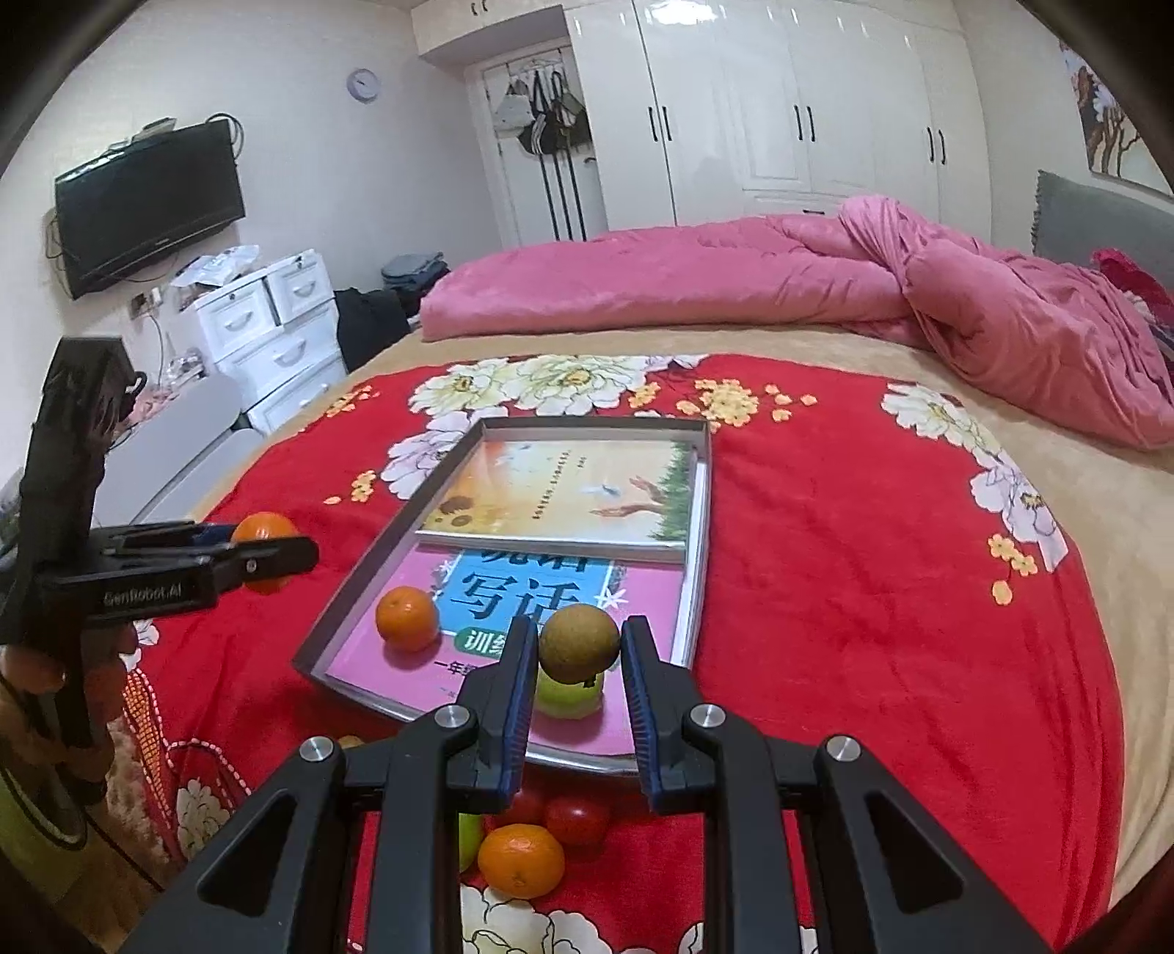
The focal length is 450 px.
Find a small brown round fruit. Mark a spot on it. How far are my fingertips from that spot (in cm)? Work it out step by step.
Where the fingertips would meet: pixel (585, 637), depth: about 12.9 cm
Small brown round fruit: pixel (580, 637), depth: about 11.4 cm
Forward = object depth - fingertip depth = 11.4 - 12.9 = -1.5 cm
Right of the fingertips: about -0.1 cm
Down from the fingertips: about -0.4 cm
Distance = sqrt(forward^2 + right^2 + down^2) = sqrt((-1.5)^2 + (-0.1)^2 + (-0.4)^2) = 1.6 cm
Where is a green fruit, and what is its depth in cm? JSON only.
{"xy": [560, 700], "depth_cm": 19.7}
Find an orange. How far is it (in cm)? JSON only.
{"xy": [519, 859], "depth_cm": 15.0}
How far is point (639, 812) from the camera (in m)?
0.175
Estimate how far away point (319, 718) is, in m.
0.228
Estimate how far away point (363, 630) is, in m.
0.278
